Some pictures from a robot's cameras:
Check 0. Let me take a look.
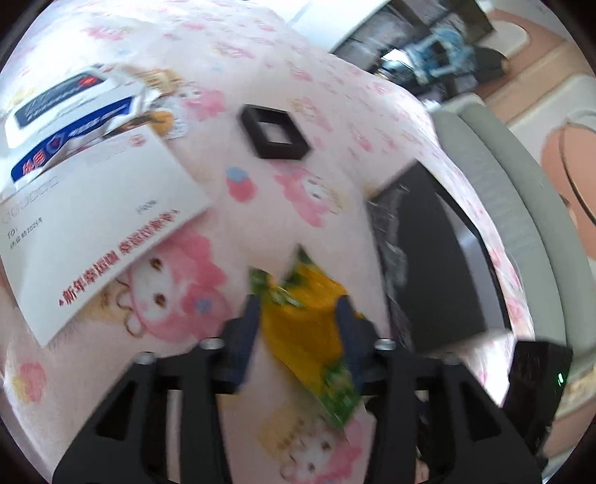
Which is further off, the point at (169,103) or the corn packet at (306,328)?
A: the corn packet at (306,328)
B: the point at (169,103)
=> B
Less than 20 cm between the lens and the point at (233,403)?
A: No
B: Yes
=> B
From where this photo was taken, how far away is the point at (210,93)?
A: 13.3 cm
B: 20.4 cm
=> B
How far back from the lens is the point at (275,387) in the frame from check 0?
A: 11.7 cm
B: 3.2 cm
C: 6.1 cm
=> A
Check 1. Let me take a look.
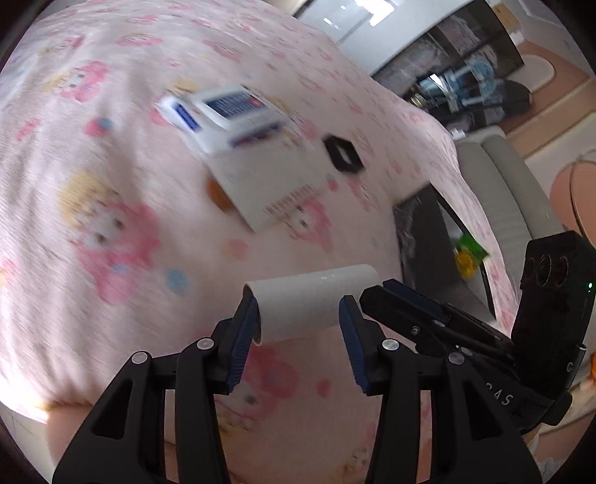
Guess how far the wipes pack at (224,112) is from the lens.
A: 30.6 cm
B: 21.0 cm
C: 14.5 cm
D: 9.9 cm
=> B
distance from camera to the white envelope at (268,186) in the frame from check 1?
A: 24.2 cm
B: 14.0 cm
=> A
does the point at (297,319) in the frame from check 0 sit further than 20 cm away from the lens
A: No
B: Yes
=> A
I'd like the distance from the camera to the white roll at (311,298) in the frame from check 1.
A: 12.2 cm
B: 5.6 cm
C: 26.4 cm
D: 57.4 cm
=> A
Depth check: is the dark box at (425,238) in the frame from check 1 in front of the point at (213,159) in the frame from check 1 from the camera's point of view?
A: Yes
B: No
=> B
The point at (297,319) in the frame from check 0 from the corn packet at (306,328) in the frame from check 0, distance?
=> 0.8 cm
